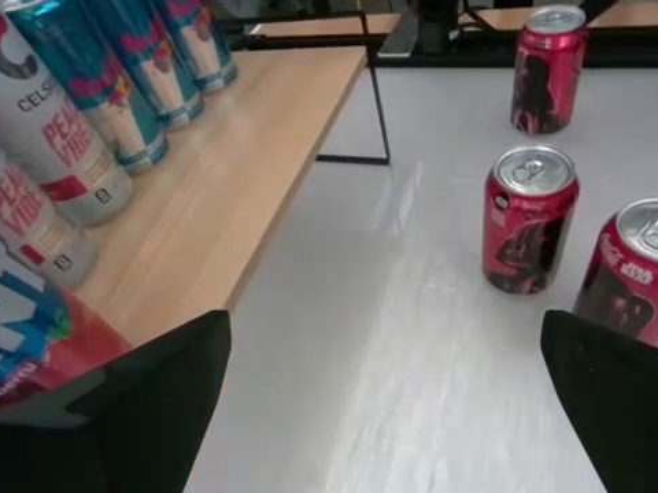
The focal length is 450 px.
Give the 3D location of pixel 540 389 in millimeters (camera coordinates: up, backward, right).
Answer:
(-109, -330, 161)

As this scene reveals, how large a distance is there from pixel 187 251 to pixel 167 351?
0.755ft

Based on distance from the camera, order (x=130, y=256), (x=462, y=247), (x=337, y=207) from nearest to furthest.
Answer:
(x=130, y=256)
(x=462, y=247)
(x=337, y=207)

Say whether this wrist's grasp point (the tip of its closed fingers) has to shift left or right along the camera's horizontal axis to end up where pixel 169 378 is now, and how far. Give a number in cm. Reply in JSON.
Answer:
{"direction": "left", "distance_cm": 4.1}

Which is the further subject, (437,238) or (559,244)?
(437,238)

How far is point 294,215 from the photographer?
51.3 cm

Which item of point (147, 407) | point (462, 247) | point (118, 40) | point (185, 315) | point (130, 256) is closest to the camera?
point (147, 407)

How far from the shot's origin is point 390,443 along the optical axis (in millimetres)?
333

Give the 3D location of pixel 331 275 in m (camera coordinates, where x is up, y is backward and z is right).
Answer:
(-0.030, -0.447, 0.003)

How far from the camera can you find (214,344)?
0.097 meters

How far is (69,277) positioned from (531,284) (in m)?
0.344

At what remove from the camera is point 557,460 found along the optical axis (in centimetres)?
29.8

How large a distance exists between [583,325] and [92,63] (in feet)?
1.104

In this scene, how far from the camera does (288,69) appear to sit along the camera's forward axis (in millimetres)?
426

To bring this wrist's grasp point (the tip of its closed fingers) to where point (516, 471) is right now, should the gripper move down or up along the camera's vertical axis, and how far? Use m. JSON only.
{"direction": "down", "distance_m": 0.136}

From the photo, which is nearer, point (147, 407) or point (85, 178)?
point (147, 407)

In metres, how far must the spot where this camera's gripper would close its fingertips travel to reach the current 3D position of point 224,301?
0.171

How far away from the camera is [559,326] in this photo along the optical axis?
96mm

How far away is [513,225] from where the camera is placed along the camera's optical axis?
31.2 cm

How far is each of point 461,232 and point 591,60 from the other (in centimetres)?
31.7

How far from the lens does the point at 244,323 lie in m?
0.435

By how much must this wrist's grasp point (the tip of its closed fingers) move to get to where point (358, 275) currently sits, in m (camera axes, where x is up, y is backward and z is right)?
(-0.009, -0.329, 0.016)

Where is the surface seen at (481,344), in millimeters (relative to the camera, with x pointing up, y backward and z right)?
(-81, -364, 127)

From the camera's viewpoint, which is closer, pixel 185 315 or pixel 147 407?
pixel 147 407

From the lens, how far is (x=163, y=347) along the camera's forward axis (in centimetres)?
8.3

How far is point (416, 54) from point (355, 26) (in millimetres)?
175

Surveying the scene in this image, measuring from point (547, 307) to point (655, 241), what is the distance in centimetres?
13.1
